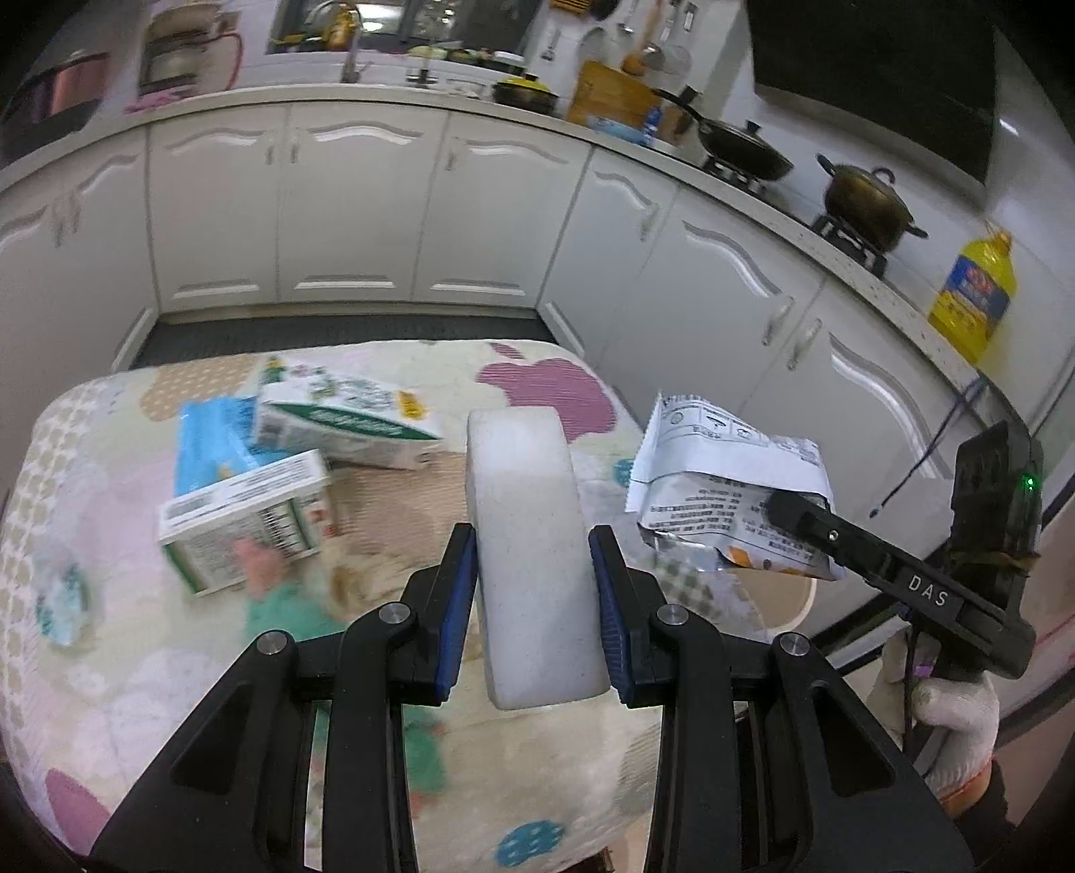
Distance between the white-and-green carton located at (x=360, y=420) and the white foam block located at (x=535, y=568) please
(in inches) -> Straight line: 6.5 inches.
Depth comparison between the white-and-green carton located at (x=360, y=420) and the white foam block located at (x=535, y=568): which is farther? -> Looks like the white-and-green carton.
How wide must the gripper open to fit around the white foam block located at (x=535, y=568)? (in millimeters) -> 30 millimeters or so.
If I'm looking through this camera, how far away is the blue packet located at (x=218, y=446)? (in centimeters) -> The camera is 19.1 centimeters from the blue packet located at (x=218, y=446).
